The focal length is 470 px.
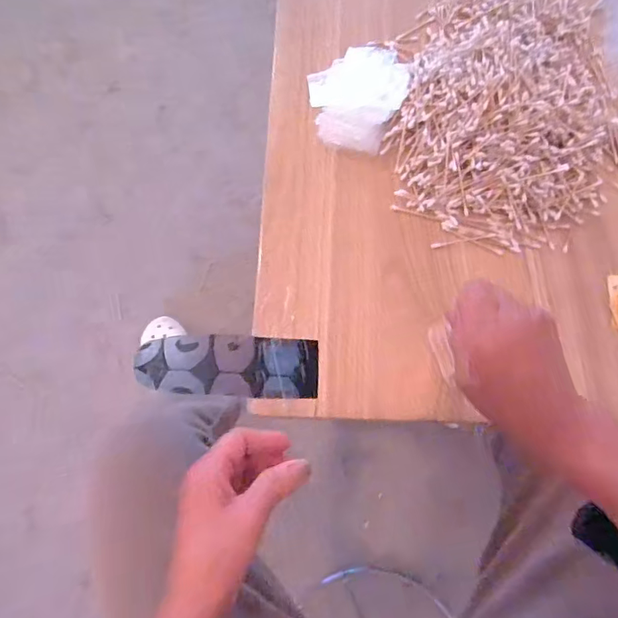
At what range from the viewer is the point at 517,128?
51.8 cm

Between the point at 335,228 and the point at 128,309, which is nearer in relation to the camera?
the point at 335,228

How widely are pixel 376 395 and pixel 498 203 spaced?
25.8cm

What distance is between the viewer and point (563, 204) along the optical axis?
528 millimetres

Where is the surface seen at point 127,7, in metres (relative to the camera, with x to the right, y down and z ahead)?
(-0.591, -0.982, 1.524)

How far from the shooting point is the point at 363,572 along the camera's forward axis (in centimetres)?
87.9

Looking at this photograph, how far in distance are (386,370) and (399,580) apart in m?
0.584

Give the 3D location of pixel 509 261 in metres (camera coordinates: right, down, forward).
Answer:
(0.219, -0.052, 0.511)

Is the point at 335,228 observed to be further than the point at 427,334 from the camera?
Yes

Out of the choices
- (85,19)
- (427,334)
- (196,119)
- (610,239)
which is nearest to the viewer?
(427,334)

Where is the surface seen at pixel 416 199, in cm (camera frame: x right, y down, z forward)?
(12.3, -12.5, 53.4)

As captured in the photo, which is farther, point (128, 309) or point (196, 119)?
point (196, 119)

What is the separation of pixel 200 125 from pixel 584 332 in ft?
3.593

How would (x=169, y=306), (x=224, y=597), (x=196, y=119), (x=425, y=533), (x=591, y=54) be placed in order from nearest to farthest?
(x=224, y=597) < (x=591, y=54) < (x=425, y=533) < (x=169, y=306) < (x=196, y=119)

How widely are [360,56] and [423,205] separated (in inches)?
9.62

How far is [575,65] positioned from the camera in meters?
0.603

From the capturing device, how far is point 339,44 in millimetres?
635

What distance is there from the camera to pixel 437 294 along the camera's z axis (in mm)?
491

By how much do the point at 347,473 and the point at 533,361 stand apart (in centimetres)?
68.2

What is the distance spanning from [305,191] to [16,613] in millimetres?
1006

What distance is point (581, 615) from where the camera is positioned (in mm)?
383

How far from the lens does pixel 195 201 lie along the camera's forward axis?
3.925ft

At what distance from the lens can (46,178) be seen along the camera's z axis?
1235 millimetres
